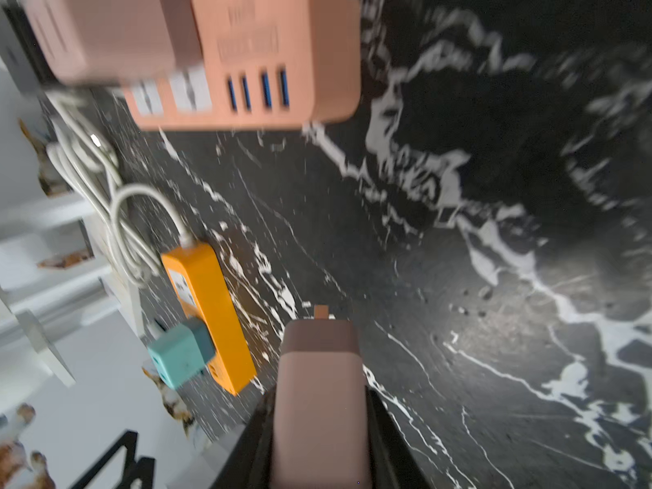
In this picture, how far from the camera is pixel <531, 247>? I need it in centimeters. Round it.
10cm
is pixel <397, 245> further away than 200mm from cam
No
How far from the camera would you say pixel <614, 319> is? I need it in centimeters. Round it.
9cm
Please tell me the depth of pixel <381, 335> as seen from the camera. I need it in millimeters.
163mm
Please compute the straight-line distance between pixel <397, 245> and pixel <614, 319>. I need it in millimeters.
77mm
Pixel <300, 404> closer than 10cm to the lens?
Yes
